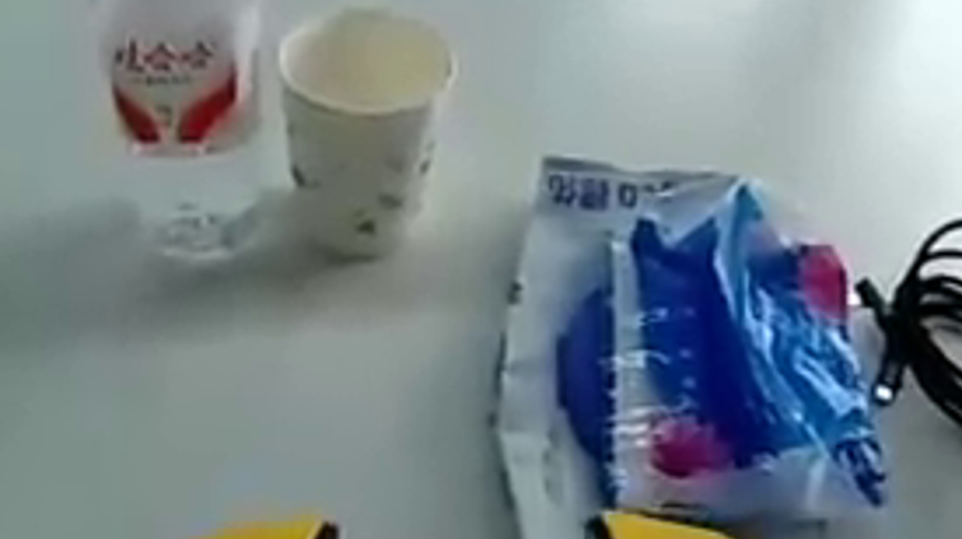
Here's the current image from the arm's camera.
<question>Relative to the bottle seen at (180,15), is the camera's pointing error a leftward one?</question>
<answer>no</answer>
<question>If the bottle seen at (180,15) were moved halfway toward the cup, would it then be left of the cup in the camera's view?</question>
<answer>yes</answer>
